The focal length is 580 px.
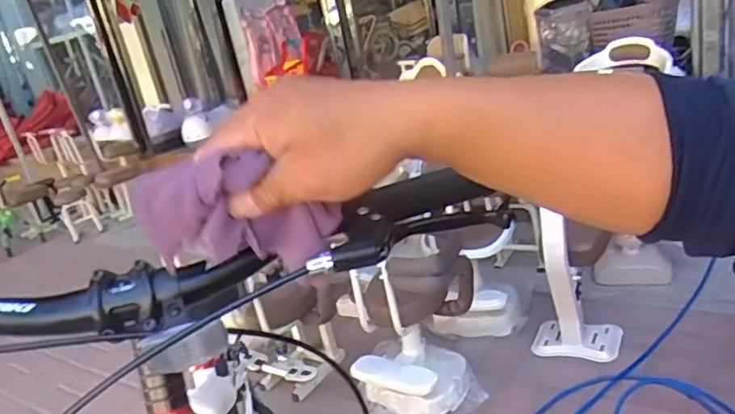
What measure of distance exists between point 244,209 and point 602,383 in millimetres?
1232

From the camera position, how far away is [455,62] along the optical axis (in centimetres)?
219.6

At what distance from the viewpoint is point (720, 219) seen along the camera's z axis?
340mm

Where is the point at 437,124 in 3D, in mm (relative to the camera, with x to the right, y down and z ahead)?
(40, -48, 332)

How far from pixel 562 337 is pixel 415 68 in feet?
4.346

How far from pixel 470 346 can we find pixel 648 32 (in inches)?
49.59

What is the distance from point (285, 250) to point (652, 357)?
127.6 cm

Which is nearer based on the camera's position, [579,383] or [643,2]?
[579,383]

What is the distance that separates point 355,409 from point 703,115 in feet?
4.211

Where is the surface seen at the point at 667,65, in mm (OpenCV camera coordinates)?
(958, -453, 1843)

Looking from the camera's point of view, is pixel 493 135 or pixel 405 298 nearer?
pixel 493 135

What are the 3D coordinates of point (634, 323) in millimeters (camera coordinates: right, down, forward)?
(760, 332, 1642)

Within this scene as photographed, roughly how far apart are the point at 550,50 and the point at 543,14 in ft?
0.520

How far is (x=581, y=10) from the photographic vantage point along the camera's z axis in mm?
2172

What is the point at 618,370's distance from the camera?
1382 mm

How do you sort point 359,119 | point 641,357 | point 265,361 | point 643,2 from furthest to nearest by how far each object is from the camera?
point 643,2, point 265,361, point 641,357, point 359,119

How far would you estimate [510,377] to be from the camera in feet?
4.826

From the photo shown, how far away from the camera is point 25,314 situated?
36.6cm

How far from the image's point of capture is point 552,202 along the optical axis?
0.365 m

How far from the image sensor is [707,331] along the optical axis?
1362mm

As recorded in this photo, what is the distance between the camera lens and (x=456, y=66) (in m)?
2.236

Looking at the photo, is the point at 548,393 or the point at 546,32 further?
the point at 546,32

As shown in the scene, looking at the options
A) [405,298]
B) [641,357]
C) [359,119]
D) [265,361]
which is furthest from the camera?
[265,361]
